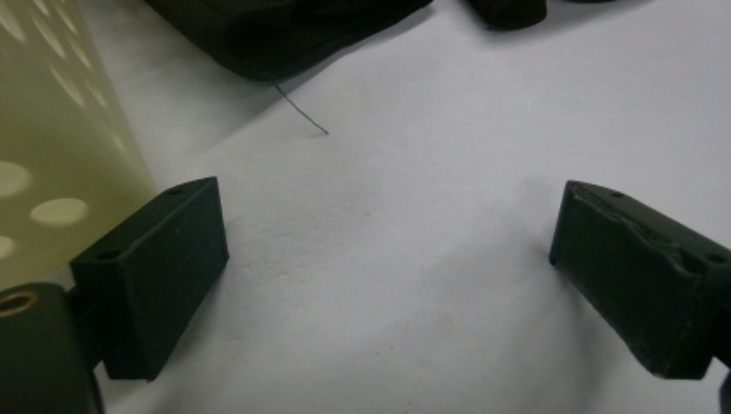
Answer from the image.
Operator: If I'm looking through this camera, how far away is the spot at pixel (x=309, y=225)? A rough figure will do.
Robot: Roughly 10 centimeters from the viewpoint.
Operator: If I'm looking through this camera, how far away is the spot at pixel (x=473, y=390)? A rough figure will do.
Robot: Roughly 9 centimeters from the viewpoint.
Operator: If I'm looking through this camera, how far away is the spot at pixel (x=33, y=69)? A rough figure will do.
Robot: Roughly 6 centimeters from the viewpoint.
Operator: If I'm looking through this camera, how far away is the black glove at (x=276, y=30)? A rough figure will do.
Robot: Roughly 13 centimeters from the viewpoint.
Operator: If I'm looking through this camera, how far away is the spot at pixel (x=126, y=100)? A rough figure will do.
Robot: Roughly 12 centimeters from the viewpoint.
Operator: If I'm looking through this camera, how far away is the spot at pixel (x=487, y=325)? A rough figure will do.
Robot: Roughly 9 centimeters from the viewpoint.
